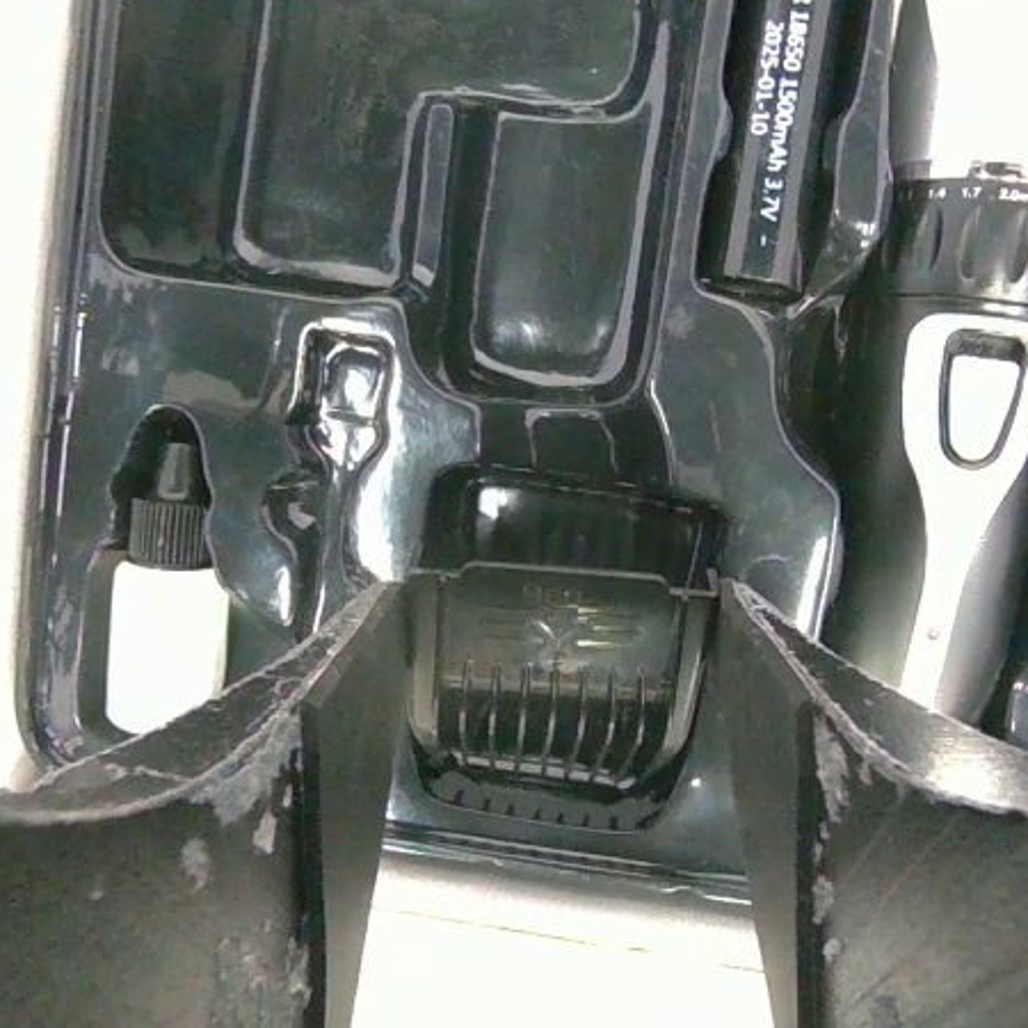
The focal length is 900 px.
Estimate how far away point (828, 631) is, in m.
0.160
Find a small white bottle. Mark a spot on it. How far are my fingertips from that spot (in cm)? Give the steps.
Where the fingertips would meet: at (562, 607), depth ≈ 14.9 cm
Small white bottle: at (170, 599), depth ≈ 16.1 cm
Ahead = object depth − fingertip depth = 16.1 − 14.9 = 1.2 cm
Right of the fingertips ≈ -7.1 cm
Down from the fingertips ≈ 0.1 cm
Total distance = √(ahead² + right² + down²) = √(1.2² + (-7.1)² + 0.1²) = 7.2 cm
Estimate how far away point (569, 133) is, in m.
0.185
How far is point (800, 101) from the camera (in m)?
0.150
